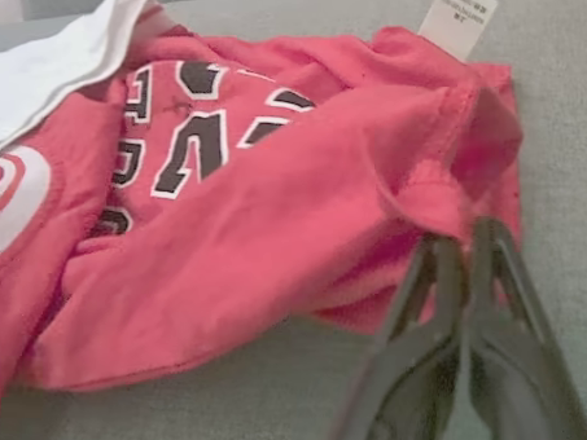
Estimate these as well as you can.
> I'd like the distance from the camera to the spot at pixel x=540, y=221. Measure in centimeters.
Estimated at 23.4 cm.
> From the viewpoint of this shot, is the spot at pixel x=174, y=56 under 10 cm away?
No.
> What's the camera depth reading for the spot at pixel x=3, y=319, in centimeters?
Its depth is about 24.5 cm.
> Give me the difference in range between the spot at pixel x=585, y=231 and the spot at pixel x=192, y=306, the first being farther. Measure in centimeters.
3.9 cm, approximately.
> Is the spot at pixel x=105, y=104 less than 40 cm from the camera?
Yes.
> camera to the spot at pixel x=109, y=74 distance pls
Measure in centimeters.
Somewhere near 33.7 cm.
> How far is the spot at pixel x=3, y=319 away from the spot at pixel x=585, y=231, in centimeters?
I'd say 20.6 cm.
